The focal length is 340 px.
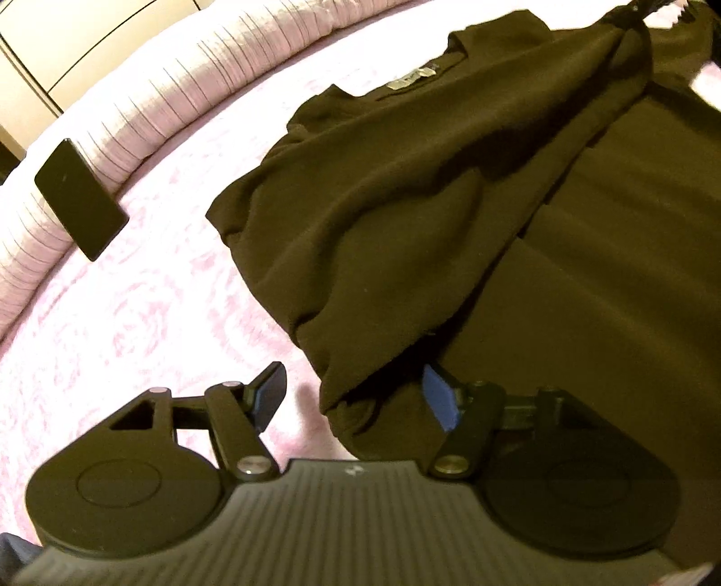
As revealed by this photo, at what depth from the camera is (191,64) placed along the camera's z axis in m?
0.312

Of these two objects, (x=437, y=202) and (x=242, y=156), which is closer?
(x=437, y=202)

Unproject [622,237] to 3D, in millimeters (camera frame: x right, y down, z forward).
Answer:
(145, -29, 138)

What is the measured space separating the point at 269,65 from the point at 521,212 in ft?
1.312

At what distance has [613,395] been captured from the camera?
11.0 cm

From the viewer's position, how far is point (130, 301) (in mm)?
261

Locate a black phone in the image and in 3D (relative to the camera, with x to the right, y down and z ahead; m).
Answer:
[81, 198], at (-0.347, -0.117, 0.309)

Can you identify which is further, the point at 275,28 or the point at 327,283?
the point at 275,28

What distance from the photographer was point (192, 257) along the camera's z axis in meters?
0.257

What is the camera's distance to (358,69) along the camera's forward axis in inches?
12.73

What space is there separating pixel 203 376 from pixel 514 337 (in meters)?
0.182

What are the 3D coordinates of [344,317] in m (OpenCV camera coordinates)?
(-0.004, 0.011, 0.137)

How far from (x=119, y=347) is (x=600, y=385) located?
0.339 meters

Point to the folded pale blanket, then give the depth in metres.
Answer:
[134,104], 0.305 metres

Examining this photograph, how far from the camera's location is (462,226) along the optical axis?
15.2cm

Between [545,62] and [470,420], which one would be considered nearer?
[470,420]

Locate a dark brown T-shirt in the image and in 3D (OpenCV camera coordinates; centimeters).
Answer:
(405, 203), at (2.3, -4.0, 15.0)

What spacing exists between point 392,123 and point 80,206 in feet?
1.300

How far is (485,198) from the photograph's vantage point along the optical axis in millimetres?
161

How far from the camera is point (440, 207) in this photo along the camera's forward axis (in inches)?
5.83
